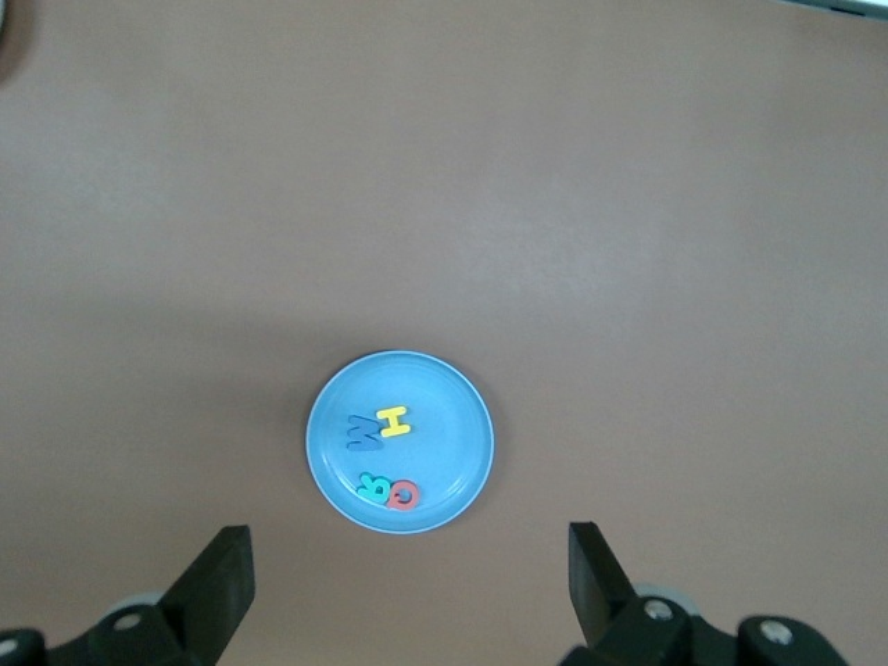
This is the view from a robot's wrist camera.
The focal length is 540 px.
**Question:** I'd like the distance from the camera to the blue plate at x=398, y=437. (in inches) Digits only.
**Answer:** 22.9

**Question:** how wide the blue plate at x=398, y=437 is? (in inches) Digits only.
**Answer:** 7.7

